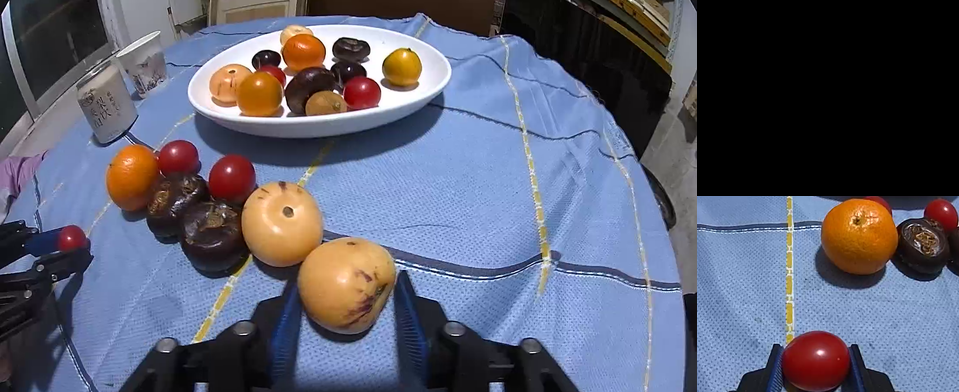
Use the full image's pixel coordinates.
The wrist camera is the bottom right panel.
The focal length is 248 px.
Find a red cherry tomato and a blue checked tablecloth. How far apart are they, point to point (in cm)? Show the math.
Red cherry tomato: at (816, 361), depth ≈ 10.1 cm
Blue checked tablecloth: at (697, 309), depth ≈ 14.5 cm
Gap across the image ≈ 7.7 cm
Depth gap = 14.5 - 10.1 = 4.4 cm
Distance = sqrt(gap across the image^2 + depth gap^2) = sqrt(7.7^2 + 4.4^2) = 8.9 cm
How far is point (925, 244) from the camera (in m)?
0.151
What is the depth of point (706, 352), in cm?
12.8
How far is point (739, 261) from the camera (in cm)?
16.8
